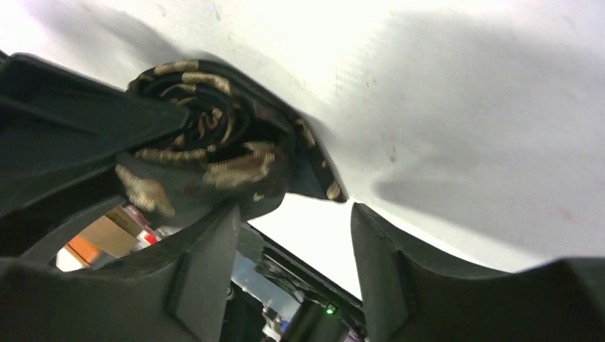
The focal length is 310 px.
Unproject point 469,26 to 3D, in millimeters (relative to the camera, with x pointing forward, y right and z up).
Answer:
(76, 42, 36)

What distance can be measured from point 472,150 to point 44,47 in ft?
1.234

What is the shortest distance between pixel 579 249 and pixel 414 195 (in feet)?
0.190

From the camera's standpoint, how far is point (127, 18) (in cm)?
16.6

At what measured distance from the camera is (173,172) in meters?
0.118

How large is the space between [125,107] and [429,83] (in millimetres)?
132

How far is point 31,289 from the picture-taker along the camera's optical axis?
37 mm

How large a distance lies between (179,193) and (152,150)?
0.99 inches

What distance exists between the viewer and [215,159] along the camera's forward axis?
13.3 cm

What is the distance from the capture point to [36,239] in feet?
0.480

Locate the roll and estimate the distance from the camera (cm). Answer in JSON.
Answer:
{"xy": [215, 142], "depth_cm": 13.7}

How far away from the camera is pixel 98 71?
0.837ft

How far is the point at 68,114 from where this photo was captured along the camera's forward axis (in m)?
0.138

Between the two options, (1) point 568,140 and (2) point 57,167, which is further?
(2) point 57,167

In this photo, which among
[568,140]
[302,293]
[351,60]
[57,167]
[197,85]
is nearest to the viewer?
[568,140]

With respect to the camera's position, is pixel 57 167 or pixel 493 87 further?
pixel 57 167

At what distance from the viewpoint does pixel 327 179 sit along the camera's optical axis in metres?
0.161

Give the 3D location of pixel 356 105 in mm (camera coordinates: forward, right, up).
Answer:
(117, 21, 25)
